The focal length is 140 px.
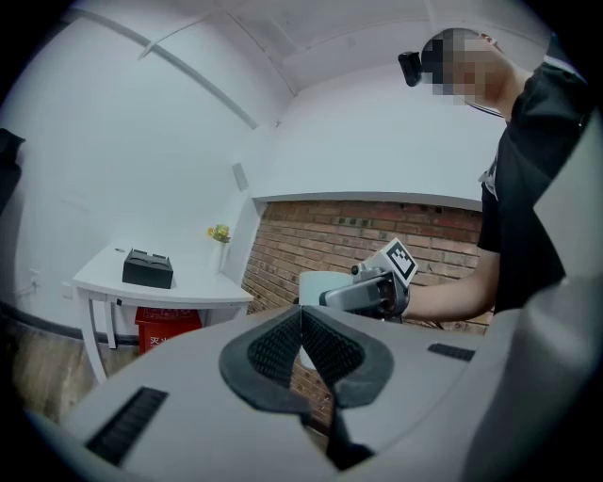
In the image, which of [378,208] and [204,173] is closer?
[378,208]

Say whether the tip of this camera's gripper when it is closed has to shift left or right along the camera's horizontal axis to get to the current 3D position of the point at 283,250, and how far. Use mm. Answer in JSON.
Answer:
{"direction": "left", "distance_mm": 136}

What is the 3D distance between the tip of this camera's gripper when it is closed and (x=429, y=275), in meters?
0.678

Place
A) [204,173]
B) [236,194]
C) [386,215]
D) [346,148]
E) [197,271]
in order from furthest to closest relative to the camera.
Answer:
[236,194], [204,173], [197,271], [346,148], [386,215]

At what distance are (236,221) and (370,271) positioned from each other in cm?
104.5

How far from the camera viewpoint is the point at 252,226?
3.757 feet

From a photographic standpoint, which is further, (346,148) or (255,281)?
(255,281)

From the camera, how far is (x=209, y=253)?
101.5cm

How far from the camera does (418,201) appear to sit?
538mm

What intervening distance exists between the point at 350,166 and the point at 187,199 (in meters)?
1.085

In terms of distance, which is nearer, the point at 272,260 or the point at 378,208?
the point at 378,208

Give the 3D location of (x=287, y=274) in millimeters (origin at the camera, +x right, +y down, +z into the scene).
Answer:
(-89, 220, 894)

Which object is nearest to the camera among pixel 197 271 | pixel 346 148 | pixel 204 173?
pixel 346 148

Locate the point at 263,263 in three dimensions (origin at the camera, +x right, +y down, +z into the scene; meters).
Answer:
(-0.287, 0.172, 1.036)

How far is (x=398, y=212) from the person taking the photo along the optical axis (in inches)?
24.89

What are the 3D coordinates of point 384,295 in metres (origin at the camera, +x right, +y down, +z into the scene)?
(0.118, 0.078, 0.178)

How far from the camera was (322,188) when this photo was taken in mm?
743

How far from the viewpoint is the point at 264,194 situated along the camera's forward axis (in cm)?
100.6

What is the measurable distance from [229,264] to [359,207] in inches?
38.89

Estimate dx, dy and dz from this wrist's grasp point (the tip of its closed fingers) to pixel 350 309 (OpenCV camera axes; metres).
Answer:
(0.045, 0.023, 0.034)

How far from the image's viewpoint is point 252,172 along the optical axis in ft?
3.486

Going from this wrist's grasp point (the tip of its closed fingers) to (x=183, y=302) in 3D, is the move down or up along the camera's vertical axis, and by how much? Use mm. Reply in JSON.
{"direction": "down", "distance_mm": 198}

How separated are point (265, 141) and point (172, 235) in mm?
1078

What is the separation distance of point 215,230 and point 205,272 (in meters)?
0.295

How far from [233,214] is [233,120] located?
83.3cm

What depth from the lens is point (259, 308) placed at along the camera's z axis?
951 millimetres

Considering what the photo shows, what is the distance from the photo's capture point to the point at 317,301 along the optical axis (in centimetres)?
15.2
